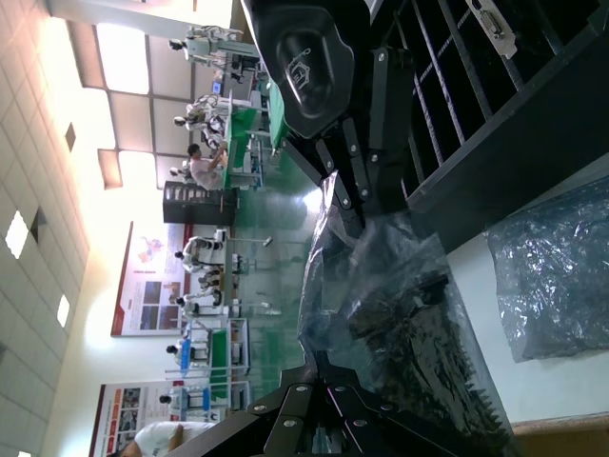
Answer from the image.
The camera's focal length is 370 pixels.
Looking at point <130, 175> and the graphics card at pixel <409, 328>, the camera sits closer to the graphics card at pixel <409, 328>.
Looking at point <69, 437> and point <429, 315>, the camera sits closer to point <429, 315>.
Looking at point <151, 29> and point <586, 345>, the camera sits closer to point <586, 345>.
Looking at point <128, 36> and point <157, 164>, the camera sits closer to point <128, 36>.
